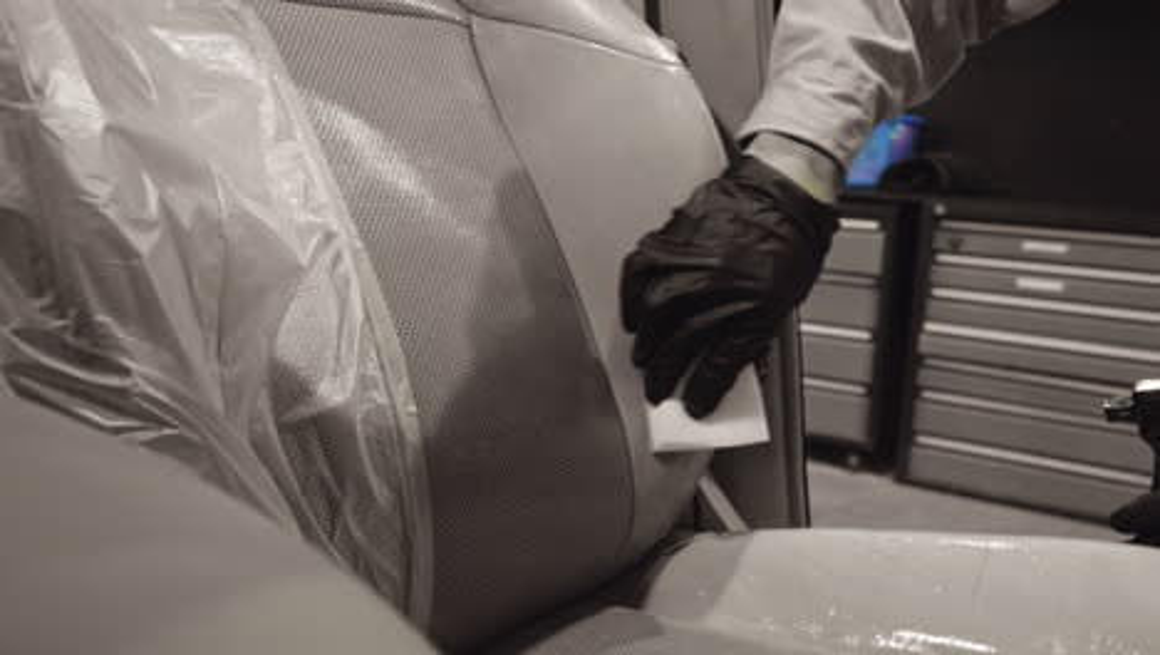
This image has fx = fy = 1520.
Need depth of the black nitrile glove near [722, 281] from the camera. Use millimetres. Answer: It's 942 millimetres away.
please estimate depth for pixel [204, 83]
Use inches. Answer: Roughly 32 inches.
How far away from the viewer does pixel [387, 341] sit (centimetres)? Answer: I'd say 84 centimetres.
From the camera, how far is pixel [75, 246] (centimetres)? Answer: About 70 centimetres.
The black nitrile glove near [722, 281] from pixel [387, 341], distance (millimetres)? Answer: Close to 224 millimetres.
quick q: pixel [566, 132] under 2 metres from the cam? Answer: Yes
